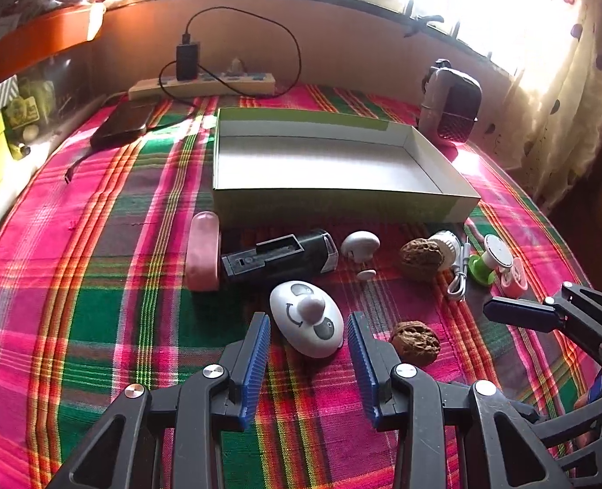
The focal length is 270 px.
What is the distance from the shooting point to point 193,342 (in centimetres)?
12.8

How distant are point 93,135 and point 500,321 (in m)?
0.437

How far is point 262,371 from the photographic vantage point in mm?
94

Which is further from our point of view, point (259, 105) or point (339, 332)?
point (259, 105)

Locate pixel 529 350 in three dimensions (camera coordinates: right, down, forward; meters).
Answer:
(0.186, 0.086, 0.148)

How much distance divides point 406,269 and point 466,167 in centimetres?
29.8

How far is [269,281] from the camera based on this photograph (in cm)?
14.6

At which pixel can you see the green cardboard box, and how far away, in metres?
(343,205), 0.189 metres

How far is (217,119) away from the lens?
0.747ft

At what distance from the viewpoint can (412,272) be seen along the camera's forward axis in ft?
0.565

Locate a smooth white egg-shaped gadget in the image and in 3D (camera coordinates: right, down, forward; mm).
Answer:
(307, 319), at (3, 36, 125)

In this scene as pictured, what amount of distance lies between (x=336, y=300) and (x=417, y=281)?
6.6 centimetres

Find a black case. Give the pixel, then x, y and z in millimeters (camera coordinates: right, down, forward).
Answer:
(277, 256), at (-12, 7, 145)

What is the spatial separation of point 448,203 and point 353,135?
0.149m

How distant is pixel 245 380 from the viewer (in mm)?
74

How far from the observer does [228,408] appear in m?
0.065

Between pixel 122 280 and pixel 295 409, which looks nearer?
pixel 295 409

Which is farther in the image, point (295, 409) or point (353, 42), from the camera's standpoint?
point (353, 42)

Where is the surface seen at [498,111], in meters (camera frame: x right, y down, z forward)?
(0.593, -0.410, 0.581)

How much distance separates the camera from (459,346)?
0.483 feet
